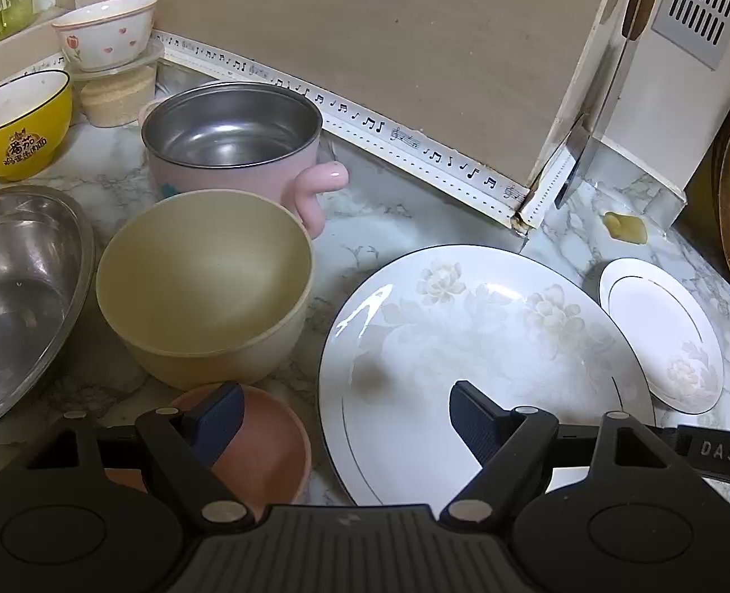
Of the pair the surface at x=271, y=66 and the surface at x=197, y=249, the one farther out is the surface at x=271, y=66.
The actual distance between the surface at x=246, y=108 and the surface at x=271, y=66 is close to 5.5 cm.
Depth-wise, of the surface at x=181, y=72 and the surface at x=428, y=34, the nearer is the surface at x=428, y=34.
The surface at x=411, y=321 appears at a camera distance of 26.3 cm.
Measured point to point, the surface at x=411, y=321 and the surface at x=181, y=72 are 34.6 cm apart.
The z-distance from the camera to the surface at x=155, y=277 is 22.6 cm.
Looking through the camera, the surface at x=246, y=108 is about 29.8 cm away.
The real-world distance between the surface at x=428, y=34 and the surface at x=155, y=277 is approximately 22.5 cm.
